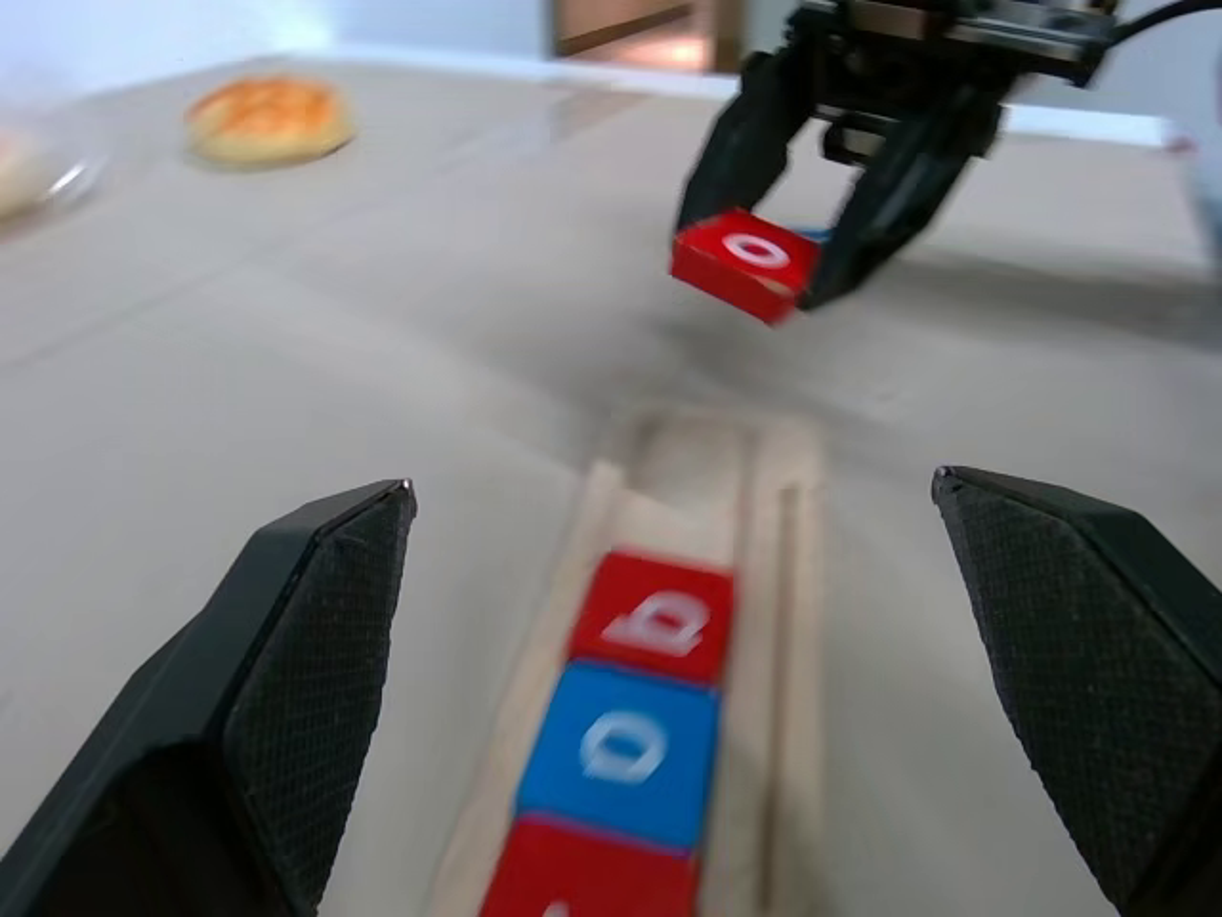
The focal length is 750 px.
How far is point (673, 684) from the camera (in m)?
0.146
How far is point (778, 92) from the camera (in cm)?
20.0
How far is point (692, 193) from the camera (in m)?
0.202
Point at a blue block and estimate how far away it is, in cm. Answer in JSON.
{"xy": [625, 746], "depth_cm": 13.5}
